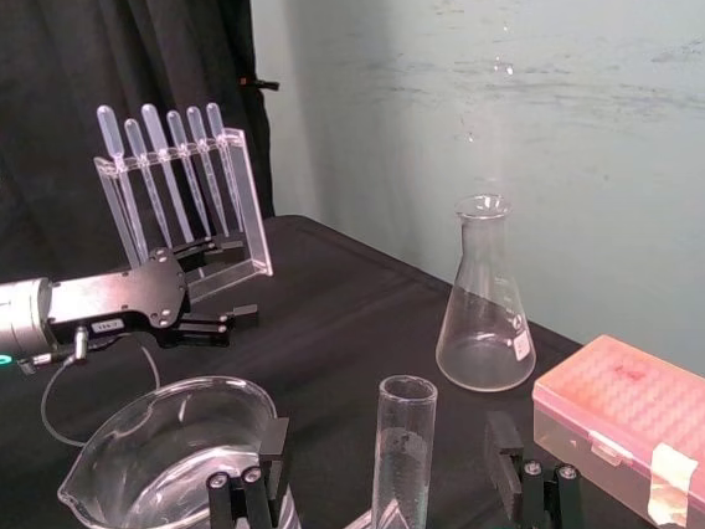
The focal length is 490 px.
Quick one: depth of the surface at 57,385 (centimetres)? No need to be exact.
~50 centimetres.
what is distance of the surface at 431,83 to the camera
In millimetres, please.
~866 millimetres.
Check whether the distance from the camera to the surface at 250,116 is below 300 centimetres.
Yes.
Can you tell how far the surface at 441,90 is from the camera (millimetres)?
~849 millimetres.
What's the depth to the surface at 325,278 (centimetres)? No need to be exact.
~63 centimetres.
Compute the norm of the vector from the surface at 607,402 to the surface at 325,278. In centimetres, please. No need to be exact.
~38 centimetres.
